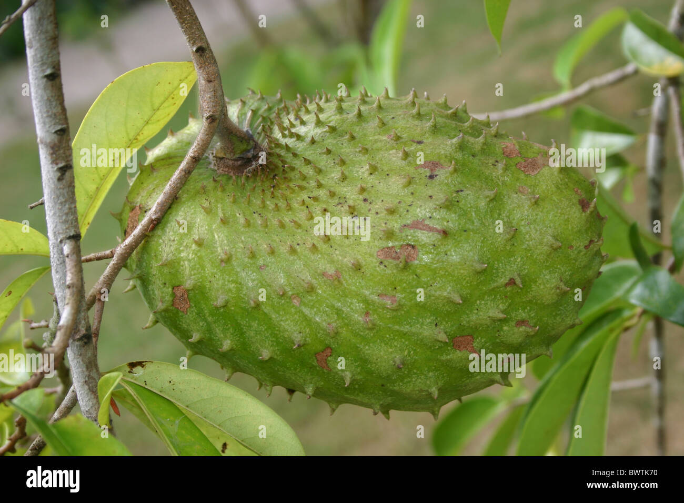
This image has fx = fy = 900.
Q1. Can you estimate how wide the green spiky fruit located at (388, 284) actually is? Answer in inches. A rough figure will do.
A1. roughly 5 in

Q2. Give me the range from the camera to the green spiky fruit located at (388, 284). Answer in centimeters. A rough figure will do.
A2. roughly 36 cm

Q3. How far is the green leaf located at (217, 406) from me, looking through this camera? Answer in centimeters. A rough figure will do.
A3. roughly 36 cm

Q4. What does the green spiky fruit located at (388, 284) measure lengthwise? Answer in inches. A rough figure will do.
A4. roughly 8 in

